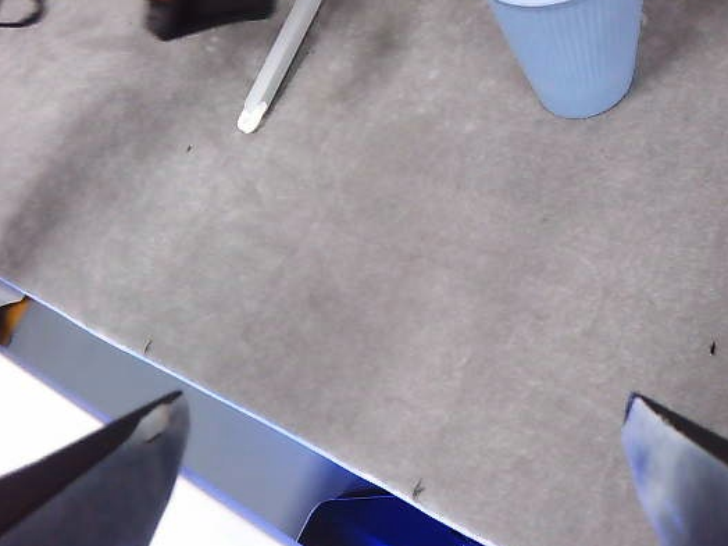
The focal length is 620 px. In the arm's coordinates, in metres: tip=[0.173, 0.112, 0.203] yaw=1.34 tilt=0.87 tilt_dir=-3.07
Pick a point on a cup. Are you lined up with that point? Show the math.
Cup: pixel (566, 34)
Where the gripper would land if it went straight down: (541, 510)
Gap right in the picture ≈ 0.040 m
Gap up in the picture ≈ 0.200 m
Picture right, in the arm's axes = (cos(yaw), sin(yaw)) = (cos(1.34), sin(1.34)) = (0.229, 0.973)
Picture up, in the arm's axes = (-sin(yaw), cos(yaw)) = (-0.973, 0.229)
Move = gap right × picture right + gap up × picture up = 0.040 × (0.229, 0.973) + 0.200 × (-0.973, 0.229) = (-0.185, 0.085) m
New position = tip + move = (0.173, 0.112) + (-0.185, 0.085) = (-0.012, 0.197) m
Length of the move = √((-0.185)² + 0.085²) = 0.204 m
Lined up (within 0.02 m)? 0.204 ≥ 0.02, so no
